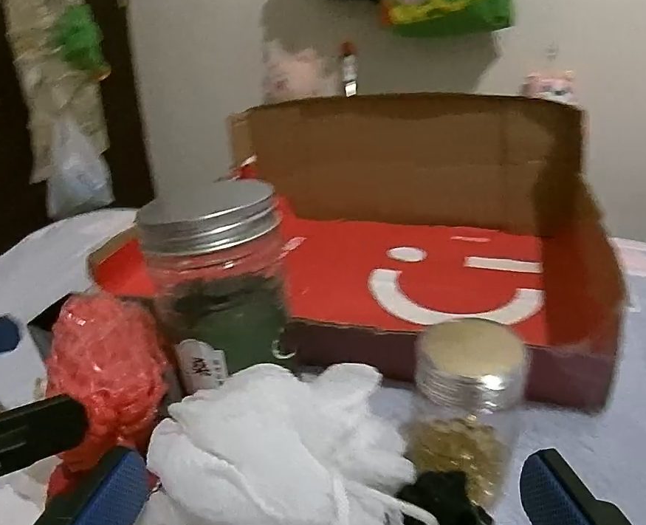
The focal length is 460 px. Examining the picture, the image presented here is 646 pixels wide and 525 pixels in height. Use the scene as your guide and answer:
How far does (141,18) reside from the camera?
1460 mm

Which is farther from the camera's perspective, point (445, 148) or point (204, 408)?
point (445, 148)

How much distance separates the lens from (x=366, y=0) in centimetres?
117.9

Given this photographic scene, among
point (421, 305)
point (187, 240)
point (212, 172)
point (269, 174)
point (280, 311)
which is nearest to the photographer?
point (187, 240)

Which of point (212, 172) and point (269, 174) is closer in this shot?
point (269, 174)

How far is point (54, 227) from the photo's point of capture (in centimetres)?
64.4

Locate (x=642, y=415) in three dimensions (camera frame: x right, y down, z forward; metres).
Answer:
(0.176, 0.078, 0.194)

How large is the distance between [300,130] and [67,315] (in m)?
0.37

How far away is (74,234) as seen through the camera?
0.59 meters

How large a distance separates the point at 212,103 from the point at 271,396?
61.02 inches

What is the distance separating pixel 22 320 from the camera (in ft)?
1.23

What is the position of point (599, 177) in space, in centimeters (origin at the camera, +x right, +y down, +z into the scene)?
(78.2, -26.7, 112.2)

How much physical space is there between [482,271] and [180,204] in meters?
0.27

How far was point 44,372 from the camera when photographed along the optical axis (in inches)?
11.46

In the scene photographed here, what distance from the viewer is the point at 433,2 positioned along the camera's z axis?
0.96 m

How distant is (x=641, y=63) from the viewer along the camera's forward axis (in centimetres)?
94.0

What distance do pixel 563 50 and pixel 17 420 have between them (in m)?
1.34

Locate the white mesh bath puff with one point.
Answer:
[282,479]

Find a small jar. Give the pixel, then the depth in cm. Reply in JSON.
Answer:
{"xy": [472, 397], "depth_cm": 13.7}
